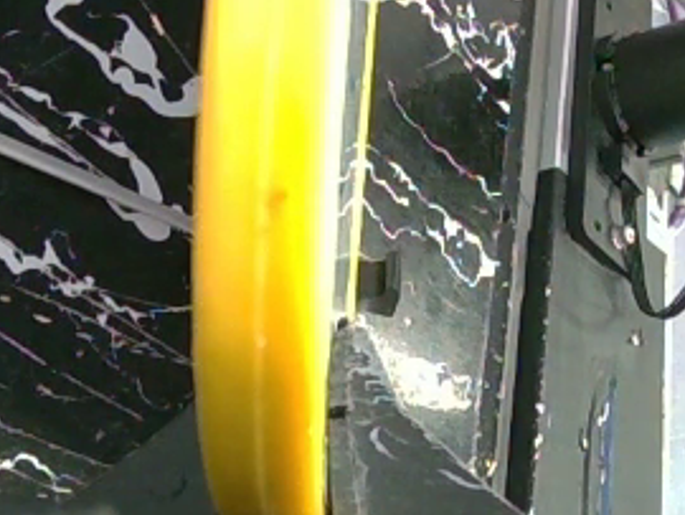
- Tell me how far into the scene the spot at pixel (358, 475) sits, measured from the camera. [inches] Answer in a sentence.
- From the lens, the spot at pixel (358, 475) is about 3.5 in away.
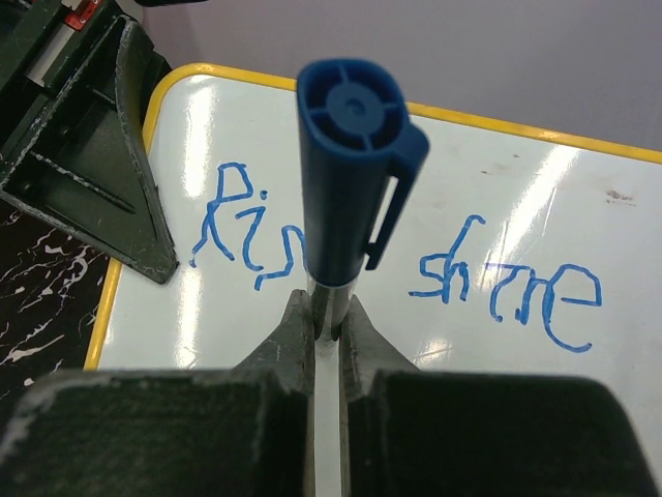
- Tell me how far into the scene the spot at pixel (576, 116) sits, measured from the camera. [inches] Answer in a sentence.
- From the lens, the spot at pixel (576, 116) is about 21.0 in away.
